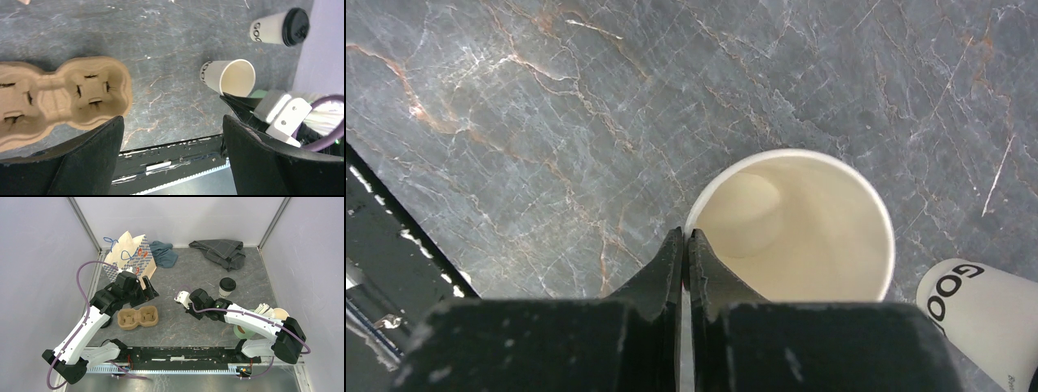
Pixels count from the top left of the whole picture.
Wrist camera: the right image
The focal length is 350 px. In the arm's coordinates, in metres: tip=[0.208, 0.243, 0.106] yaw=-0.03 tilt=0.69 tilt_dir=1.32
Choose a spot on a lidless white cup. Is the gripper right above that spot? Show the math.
Lidless white cup: pixel (803, 229)
Spot straight below the gripper: (663, 190)
Gap right in the picture ≈ 0.074 m
Gap up in the picture ≈ -0.014 m
Picture right, in the arm's axes = (cos(yaw), sin(yaw)) = (cos(-0.03), sin(-0.03)) = (1.000, -0.030)
Picture up, in the arm's axes = (-sin(yaw), cos(yaw)) = (0.030, 1.000)
Move = gap right × picture right + gap up × picture up = 0.074 × (1.000, -0.030) + (-0.014) × (0.030, 1.000) = (0.074, -0.016) m
Target = tip + move = (0.208, 0.243) + (0.074, -0.016) = (0.282, 0.227) m
Distance to move = √(0.074² + (-0.016)²) = 0.076 m
Lined up (within 0.02 m)? 0.076 ≥ 0.02, so no
